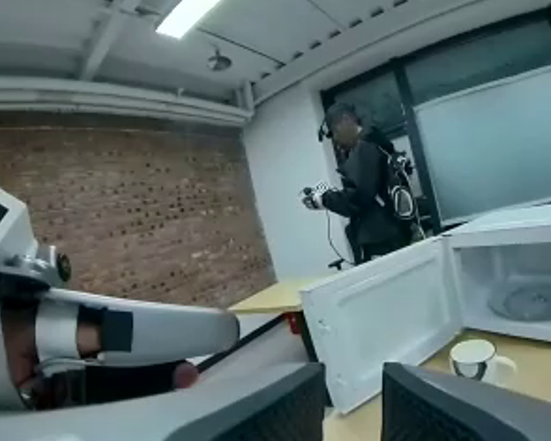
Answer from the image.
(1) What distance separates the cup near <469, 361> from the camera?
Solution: around 0.32 m
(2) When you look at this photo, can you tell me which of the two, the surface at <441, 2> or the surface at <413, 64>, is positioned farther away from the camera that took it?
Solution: the surface at <413, 64>
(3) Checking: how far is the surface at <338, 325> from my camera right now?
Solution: around 0.44 m
